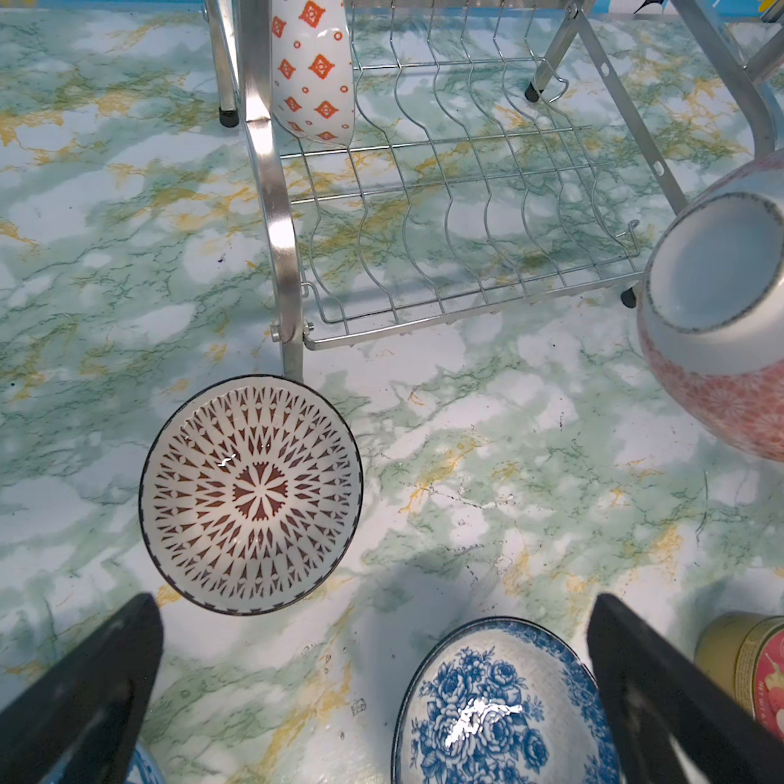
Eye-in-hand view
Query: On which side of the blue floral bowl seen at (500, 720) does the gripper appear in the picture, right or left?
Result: Left
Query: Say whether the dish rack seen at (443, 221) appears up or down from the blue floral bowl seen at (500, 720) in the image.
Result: Up
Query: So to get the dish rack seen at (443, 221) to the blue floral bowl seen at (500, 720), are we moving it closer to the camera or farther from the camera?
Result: Closer
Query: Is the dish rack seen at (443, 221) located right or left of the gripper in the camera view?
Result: Right
